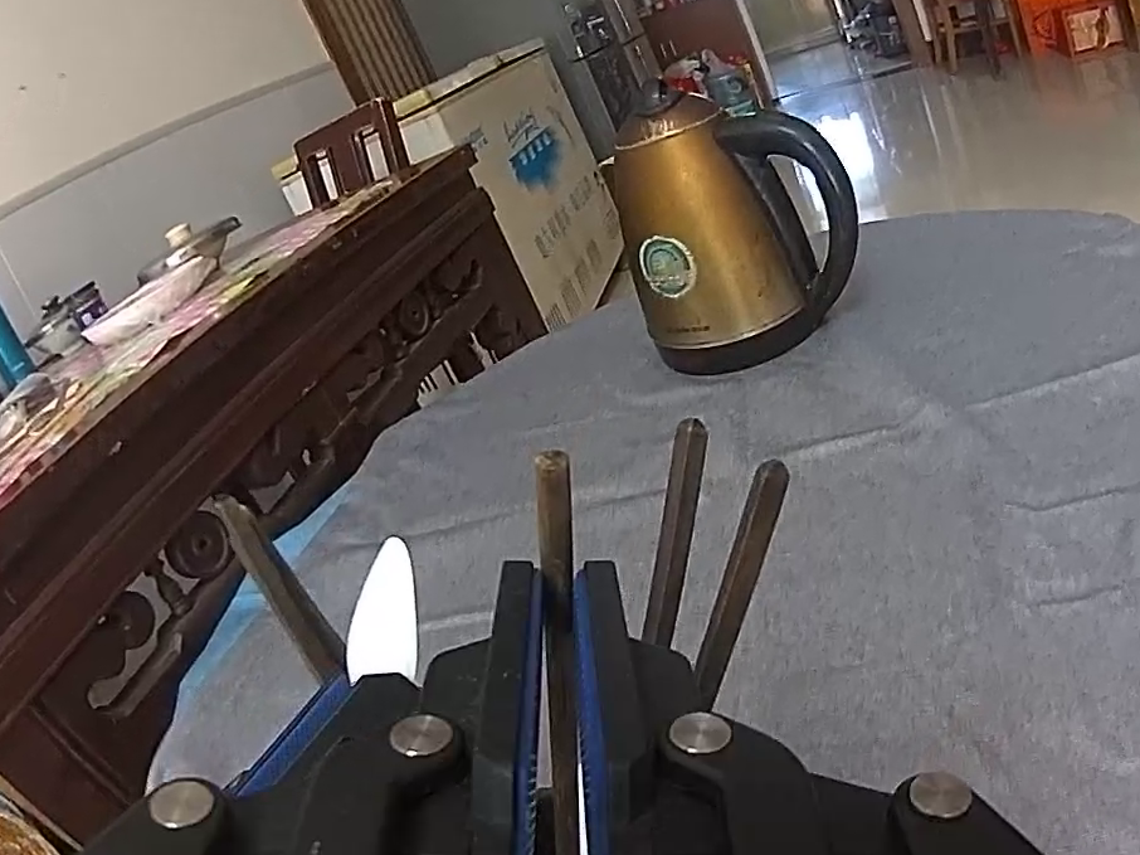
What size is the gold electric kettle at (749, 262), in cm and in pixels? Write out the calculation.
Real span ≈ 21.5 cm
Edge pixels: (710, 98), (772, 358)
Span in pixels = √((772 - 710)² + (358 - 98)²) = 267 px
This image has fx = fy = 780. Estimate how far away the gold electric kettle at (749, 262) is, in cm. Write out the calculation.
Distance from the camera = focal length · real span / span in pixels = 780 · 21.5 / 267 = 62.8 cm
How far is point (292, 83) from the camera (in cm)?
233.8
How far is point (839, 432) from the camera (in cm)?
49.3
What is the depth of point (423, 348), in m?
0.951
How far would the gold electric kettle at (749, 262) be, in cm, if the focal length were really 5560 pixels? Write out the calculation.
Distance from the camera = focal length · real span / span in pixels = 5560 · 21.5 / 267 = 447.7 cm
